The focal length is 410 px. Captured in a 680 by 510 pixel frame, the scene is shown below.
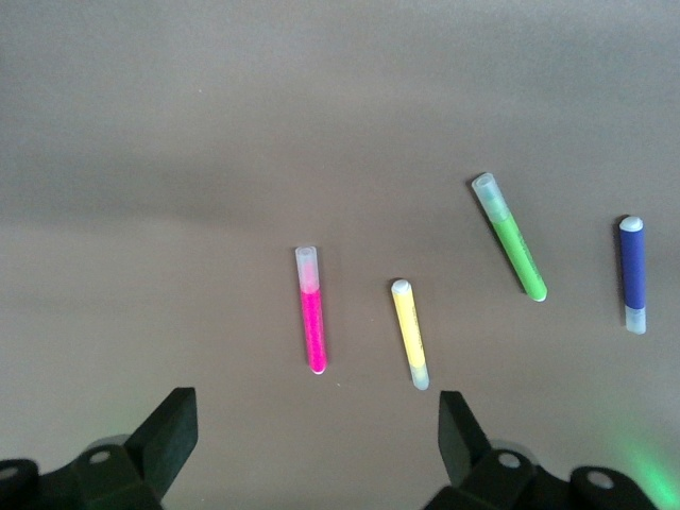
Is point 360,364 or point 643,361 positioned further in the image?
point 643,361

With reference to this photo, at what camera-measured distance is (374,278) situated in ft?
1.10

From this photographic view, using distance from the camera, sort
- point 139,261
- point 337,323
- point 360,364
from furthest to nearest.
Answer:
1. point 360,364
2. point 337,323
3. point 139,261

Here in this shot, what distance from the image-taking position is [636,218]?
1.045 ft

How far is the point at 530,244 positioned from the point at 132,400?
1.271ft

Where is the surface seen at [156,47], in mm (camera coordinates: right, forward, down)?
(-105, 230, -120)

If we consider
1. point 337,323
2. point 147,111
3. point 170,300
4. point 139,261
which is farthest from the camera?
point 337,323

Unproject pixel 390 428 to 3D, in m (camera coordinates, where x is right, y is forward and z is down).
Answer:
(0.053, 0.452, 0.186)

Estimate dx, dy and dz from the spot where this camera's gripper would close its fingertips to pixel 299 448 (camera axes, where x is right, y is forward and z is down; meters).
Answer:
(-0.039, 0.295, 0.150)

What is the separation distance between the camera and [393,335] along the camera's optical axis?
373 mm

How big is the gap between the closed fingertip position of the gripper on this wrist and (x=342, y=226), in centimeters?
16.6

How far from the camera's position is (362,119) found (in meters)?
0.26

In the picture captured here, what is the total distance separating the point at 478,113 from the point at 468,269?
0.13 meters

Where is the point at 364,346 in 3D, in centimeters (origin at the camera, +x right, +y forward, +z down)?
(2.0, 37.7, 8.0)

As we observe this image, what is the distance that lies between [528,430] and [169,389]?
15.69 inches

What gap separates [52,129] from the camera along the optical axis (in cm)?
25.0

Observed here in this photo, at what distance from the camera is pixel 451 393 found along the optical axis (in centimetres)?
14.4

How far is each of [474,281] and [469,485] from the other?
0.27m

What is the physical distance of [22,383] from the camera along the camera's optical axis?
36.8 cm

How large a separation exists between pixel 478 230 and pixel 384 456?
0.31 metres

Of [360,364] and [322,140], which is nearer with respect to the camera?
[322,140]

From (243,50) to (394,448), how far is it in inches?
16.99

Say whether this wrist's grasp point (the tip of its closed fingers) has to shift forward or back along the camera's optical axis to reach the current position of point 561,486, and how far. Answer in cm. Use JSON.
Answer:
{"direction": "back", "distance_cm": 6.3}

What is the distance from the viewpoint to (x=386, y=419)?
44.2 centimetres

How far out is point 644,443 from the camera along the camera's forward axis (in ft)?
1.69

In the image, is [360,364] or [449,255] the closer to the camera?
[449,255]

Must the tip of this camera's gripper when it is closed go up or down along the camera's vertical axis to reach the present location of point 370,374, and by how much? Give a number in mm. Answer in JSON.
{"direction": "down", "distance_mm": 49}
